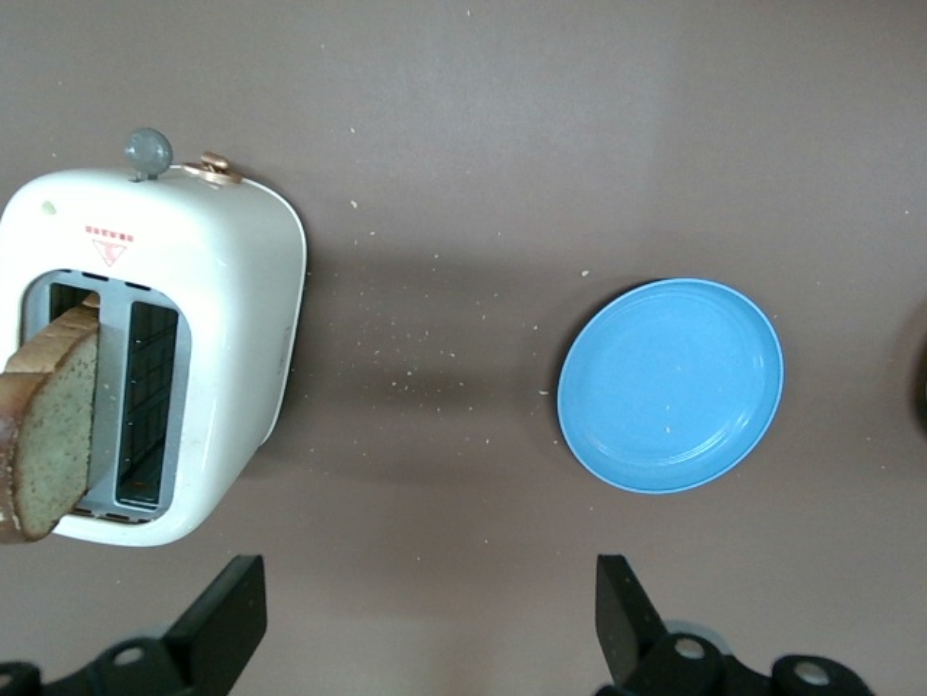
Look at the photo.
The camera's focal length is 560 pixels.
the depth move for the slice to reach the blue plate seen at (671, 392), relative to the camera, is farther
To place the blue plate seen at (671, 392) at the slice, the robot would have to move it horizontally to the left in the image.
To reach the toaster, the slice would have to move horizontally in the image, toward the right.
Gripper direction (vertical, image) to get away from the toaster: down.
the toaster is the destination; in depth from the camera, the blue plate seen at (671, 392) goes closer
